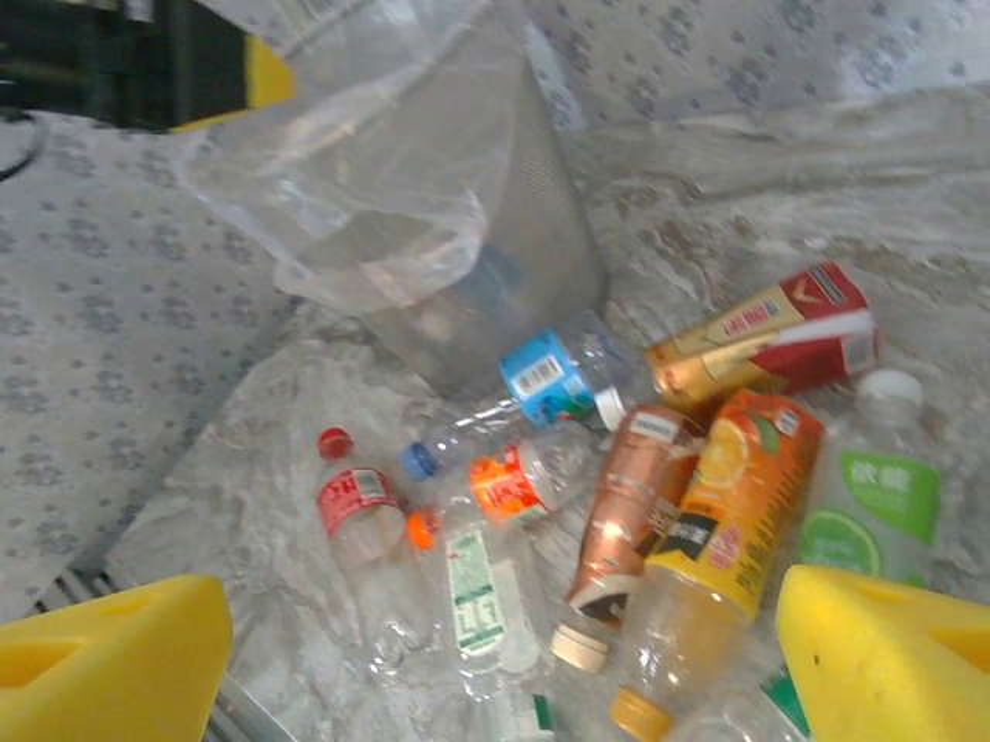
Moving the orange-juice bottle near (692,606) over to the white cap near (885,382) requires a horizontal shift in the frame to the right.
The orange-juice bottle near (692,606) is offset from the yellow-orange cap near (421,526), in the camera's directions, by 6in to the right, 0in down and 5in back.
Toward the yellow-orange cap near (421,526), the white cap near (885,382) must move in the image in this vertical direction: down.
